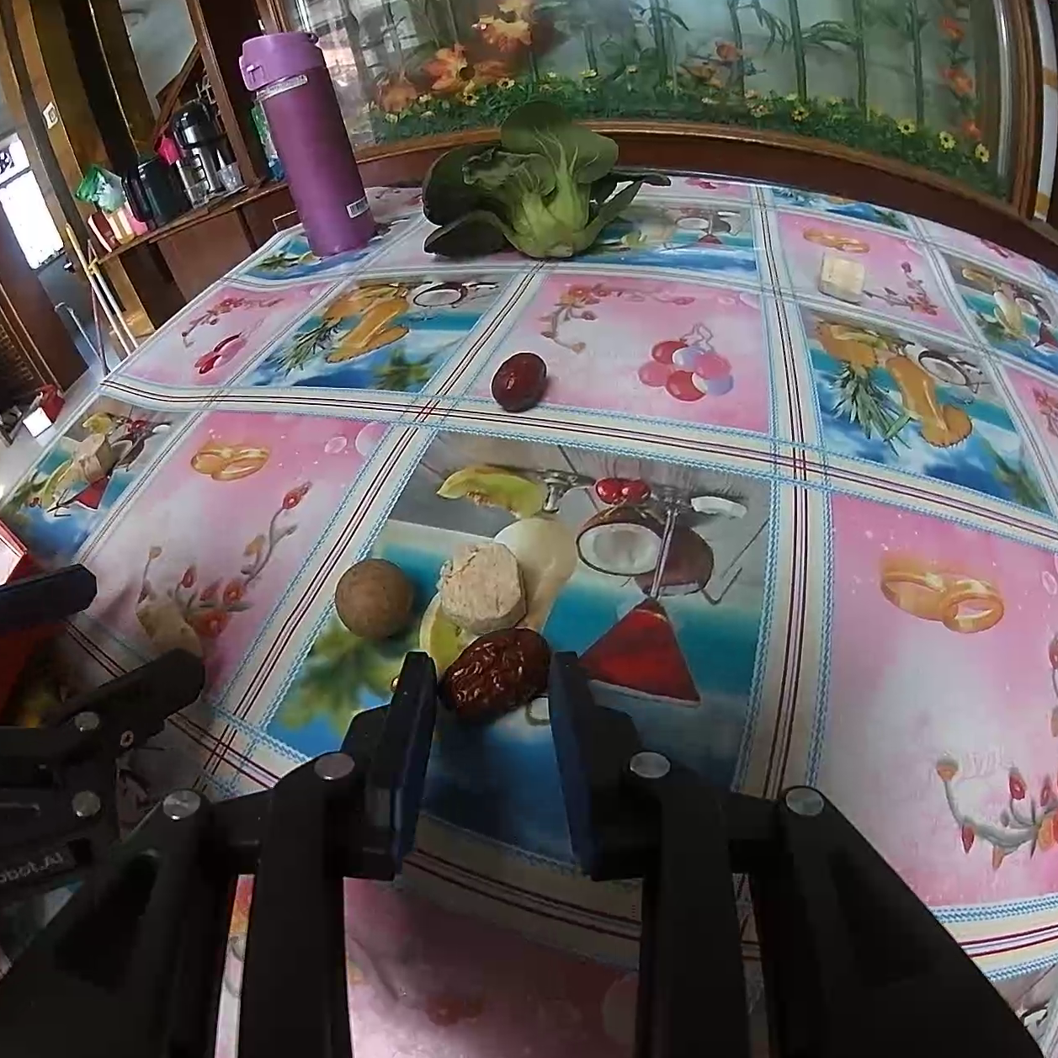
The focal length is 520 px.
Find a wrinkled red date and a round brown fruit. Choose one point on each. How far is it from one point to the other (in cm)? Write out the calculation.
Wrinkled red date: pixel (497, 673), depth ≈ 12.1 cm
Round brown fruit: pixel (374, 599), depth ≈ 13.2 cm
Offset across the image ≈ 3.6 cm
Depth offset = 13.2 - 12.1 = 1.1 cm
Total distance = sqrt(offset across the image^2 + depth offset^2) = sqrt(3.6^2 + 1.1^2) = 3.8 cm
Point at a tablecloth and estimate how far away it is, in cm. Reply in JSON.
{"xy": [920, 662], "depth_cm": 10.5}
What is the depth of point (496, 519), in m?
0.164
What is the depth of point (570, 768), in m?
0.087
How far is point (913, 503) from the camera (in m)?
0.137
